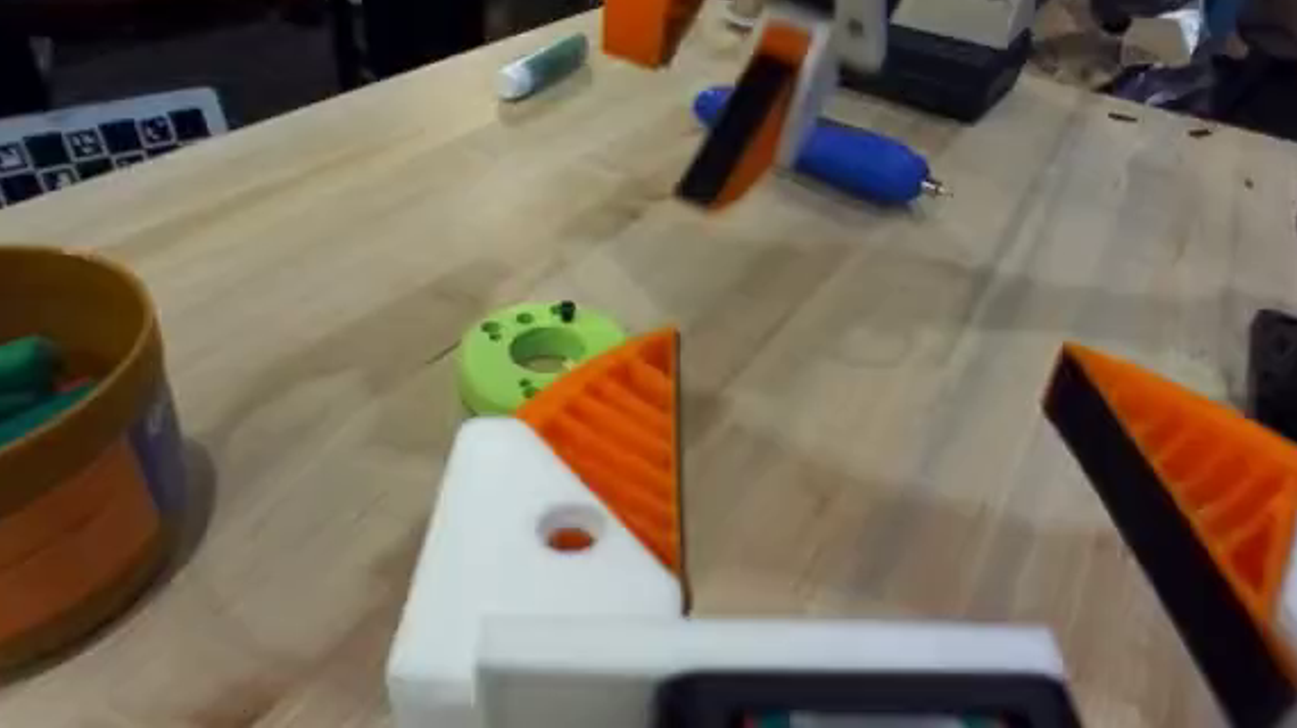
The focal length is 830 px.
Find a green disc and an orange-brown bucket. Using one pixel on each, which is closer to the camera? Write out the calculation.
Green disc: pixel (540, 337), depth ~ 43.5 cm
Orange-brown bucket: pixel (67, 501), depth ~ 26.1 cm
Comparison: 26.1 < 43.5
Closer: orange-brown bucket
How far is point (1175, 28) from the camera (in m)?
1.257
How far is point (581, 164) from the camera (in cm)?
63.8
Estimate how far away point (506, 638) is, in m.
0.126
